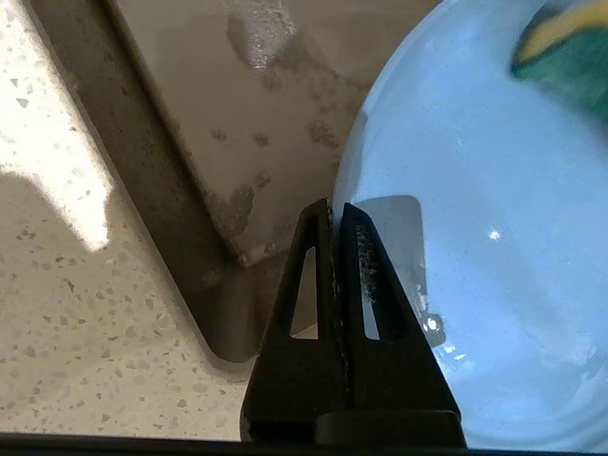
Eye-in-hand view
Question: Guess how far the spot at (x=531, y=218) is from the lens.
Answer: Roughly 0.175 meters.

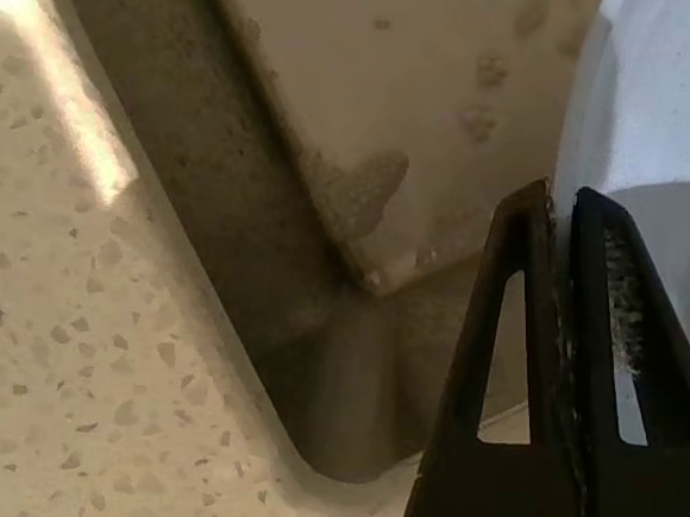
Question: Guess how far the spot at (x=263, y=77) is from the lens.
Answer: Roughly 0.336 meters.

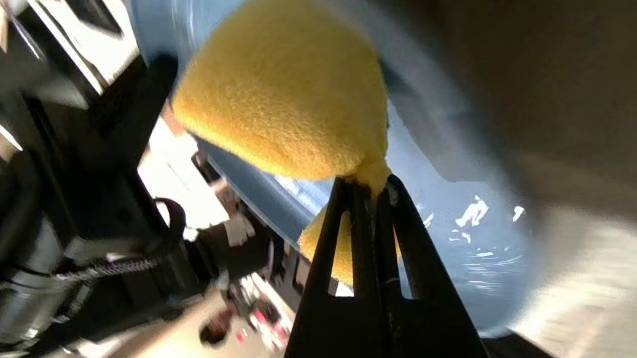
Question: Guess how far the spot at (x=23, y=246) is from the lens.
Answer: Roughly 0.209 meters.

